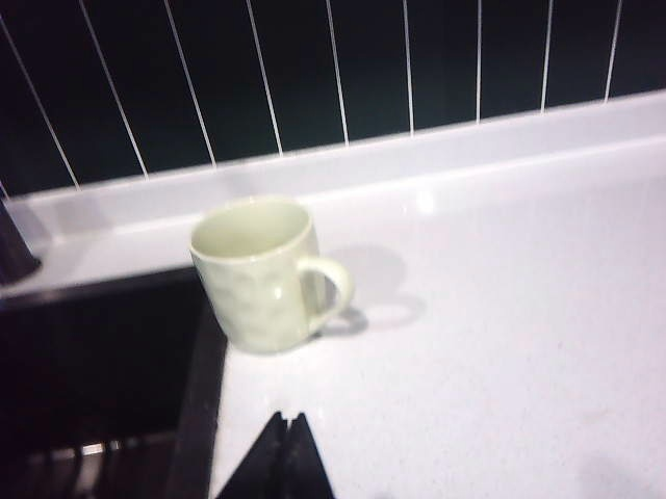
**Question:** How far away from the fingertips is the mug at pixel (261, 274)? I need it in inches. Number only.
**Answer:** 8.4

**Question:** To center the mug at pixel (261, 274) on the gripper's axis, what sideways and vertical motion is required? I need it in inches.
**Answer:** left by 1.8, down by 3.6

